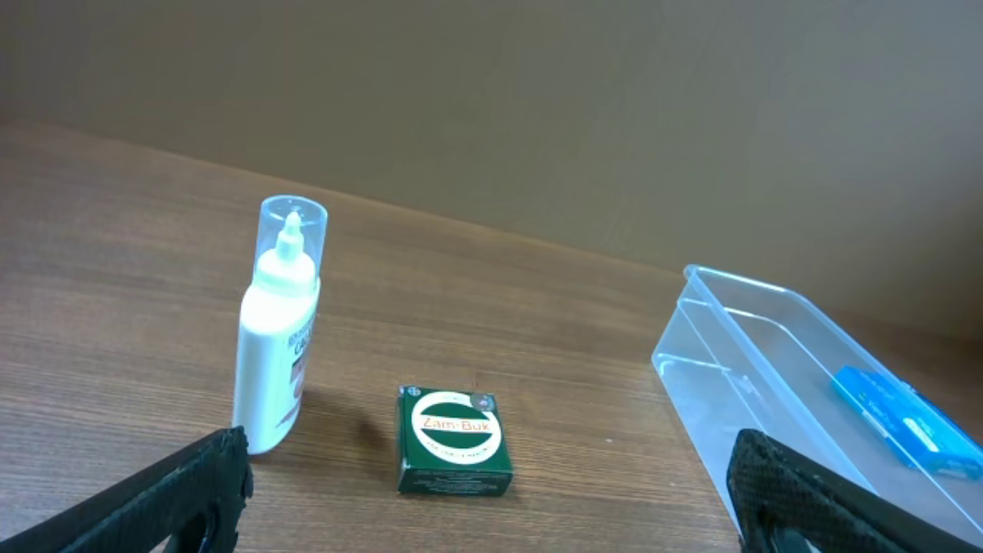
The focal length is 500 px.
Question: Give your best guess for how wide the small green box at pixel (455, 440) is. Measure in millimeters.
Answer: Approx. 63 millimeters.

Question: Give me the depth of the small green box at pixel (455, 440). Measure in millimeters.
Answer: Approx. 289 millimeters.

